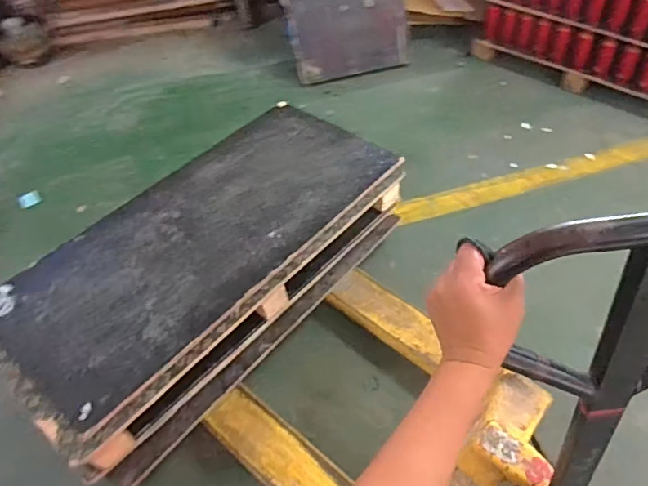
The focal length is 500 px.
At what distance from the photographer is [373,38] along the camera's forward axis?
100.85 inches

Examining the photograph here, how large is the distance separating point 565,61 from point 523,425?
6.890 feet

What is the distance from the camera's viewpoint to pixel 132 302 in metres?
1.450

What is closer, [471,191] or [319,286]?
[319,286]

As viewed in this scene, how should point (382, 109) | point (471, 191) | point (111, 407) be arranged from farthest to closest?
point (382, 109), point (471, 191), point (111, 407)

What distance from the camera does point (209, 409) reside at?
148.0cm

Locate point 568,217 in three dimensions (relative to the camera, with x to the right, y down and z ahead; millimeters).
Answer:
(1037, -109, 2004)

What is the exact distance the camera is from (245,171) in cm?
168.2

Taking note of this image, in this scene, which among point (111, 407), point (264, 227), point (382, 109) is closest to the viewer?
point (111, 407)

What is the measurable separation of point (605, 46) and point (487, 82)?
0.579m

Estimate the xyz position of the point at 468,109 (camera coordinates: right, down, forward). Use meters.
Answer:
(0.677, -0.621, 2.278)

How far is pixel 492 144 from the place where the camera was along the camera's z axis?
7.406 ft

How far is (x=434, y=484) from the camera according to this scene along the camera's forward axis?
0.358m

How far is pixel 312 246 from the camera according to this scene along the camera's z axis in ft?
4.888

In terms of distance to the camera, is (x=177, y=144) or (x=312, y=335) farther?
(x=177, y=144)

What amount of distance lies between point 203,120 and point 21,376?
1.626 m

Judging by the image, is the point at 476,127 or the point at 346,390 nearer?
the point at 346,390

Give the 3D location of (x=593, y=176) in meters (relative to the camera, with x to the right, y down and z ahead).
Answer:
(1.144, -0.284, 1.996)

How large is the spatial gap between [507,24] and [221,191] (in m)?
1.823

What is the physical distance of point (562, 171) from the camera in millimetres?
2043

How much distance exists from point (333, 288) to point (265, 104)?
129.6 centimetres

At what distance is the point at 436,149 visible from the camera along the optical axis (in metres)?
2.275

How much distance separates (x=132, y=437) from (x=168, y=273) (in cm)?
44.1
